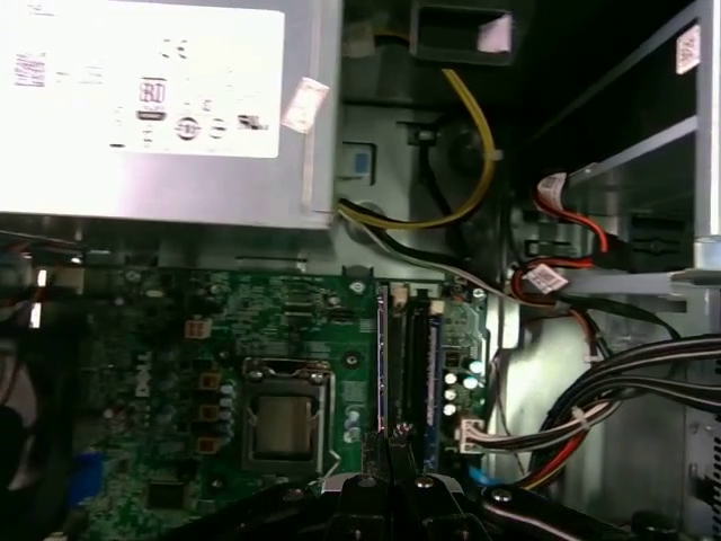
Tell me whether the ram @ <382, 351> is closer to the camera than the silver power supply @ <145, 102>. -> No.
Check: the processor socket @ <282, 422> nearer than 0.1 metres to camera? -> No.
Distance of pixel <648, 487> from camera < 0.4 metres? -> Yes.
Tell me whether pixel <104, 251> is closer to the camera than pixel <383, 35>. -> No.
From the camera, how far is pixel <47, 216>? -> Around 0.125 metres.
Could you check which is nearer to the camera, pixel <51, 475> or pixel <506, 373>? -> Pixel <51, 475>.
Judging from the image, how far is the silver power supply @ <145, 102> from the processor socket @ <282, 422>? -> Around 0.189 metres.
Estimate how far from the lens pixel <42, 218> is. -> Around 0.129 metres.
